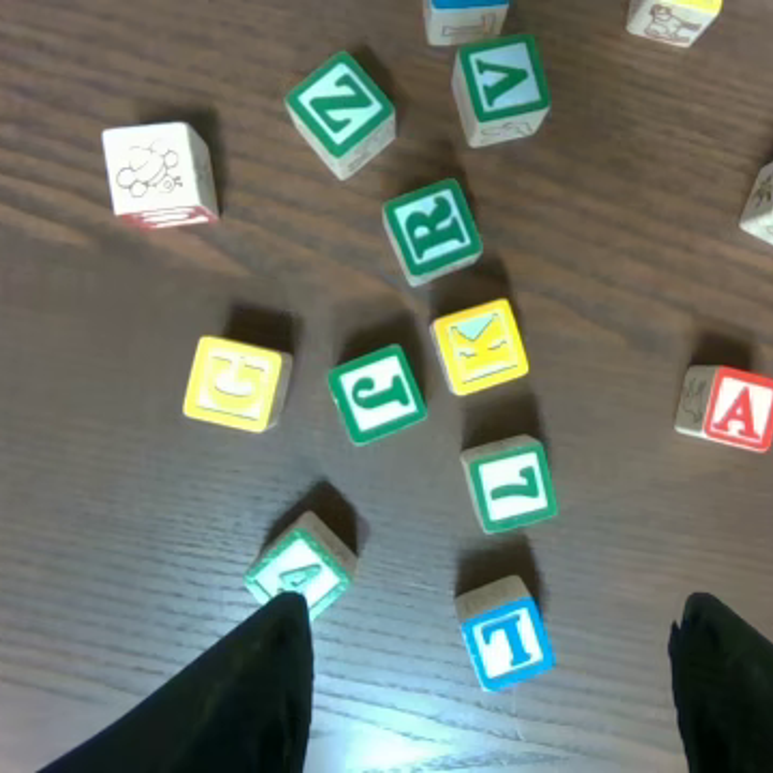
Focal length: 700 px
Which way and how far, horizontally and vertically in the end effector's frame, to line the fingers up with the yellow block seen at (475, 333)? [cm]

It's 0.4cm left and 2.5cm down.

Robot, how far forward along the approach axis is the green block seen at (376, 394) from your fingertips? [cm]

16.0cm in the pointing direction.

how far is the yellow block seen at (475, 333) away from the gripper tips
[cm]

I estimate 17.5cm.

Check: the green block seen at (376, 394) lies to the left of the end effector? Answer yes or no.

Yes

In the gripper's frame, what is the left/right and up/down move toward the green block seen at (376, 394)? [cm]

The gripper should go 4.1cm left and 4.4cm down.

